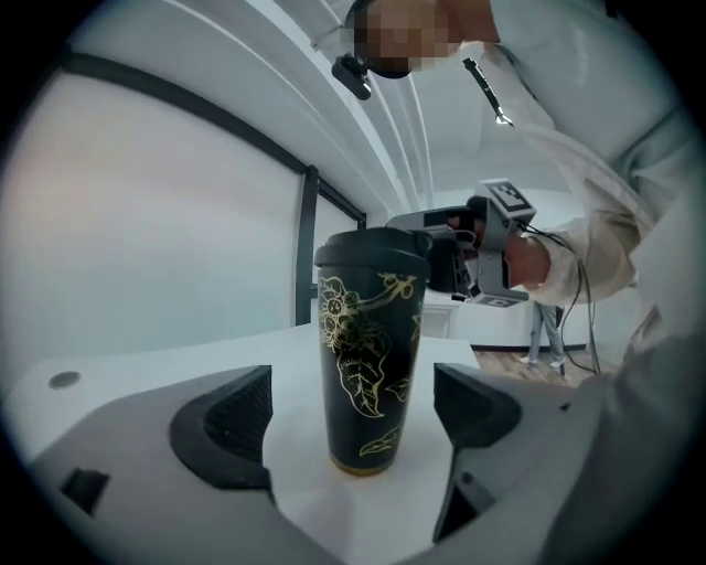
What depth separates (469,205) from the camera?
6.49 inches

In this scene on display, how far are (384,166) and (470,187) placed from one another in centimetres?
188.8

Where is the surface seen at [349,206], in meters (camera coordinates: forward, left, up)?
(1.658, 0.066, 0.812)

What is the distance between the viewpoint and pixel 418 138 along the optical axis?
1001mm

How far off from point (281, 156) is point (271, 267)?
75.8cm

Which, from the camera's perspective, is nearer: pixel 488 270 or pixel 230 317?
pixel 488 270

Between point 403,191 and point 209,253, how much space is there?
80.59 inches

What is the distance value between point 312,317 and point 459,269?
117.2 cm

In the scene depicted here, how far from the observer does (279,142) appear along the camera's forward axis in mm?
816

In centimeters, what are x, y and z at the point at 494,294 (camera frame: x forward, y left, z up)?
(15.5, -15.6, -1.1)

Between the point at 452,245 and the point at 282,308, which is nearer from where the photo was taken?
the point at 452,245

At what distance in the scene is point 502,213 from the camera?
14.1cm

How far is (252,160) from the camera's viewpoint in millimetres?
746

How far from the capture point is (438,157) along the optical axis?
2412mm

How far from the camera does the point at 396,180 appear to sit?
64.42 inches

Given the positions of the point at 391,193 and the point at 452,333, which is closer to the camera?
the point at 391,193

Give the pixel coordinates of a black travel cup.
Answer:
[368,364]

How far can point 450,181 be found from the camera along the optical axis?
2.356 m
